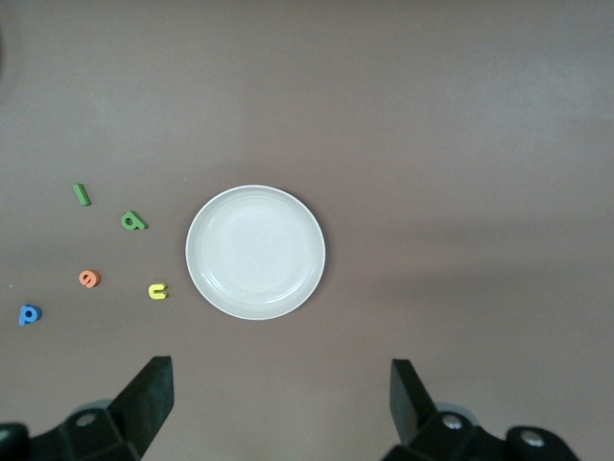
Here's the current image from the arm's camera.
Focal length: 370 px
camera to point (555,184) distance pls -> 21 inches
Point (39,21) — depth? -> 19 inches
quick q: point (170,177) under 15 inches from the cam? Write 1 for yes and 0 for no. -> 0
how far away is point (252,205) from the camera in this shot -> 21 inches
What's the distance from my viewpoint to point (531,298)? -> 22 inches
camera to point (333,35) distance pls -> 20 inches
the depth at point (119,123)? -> 20 inches
